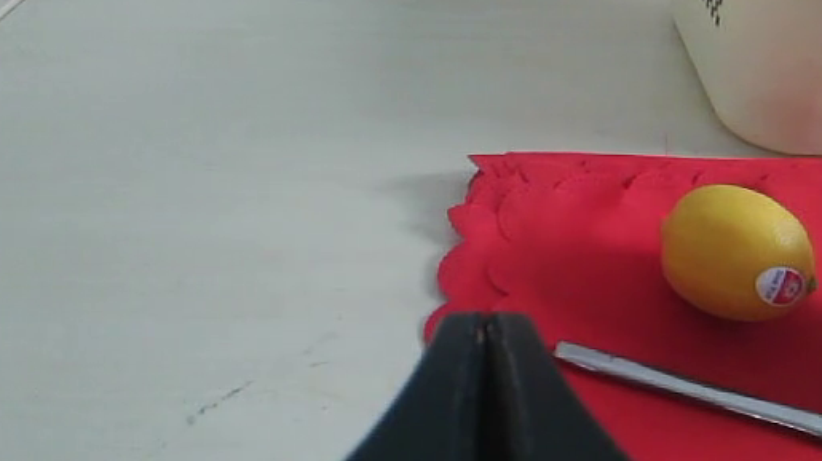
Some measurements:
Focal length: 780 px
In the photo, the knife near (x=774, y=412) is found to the right of the gripper.
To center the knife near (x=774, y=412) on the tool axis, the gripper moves 0.111 m to the right and 0.127 m down.
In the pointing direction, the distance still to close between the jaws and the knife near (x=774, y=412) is 0.153 m.
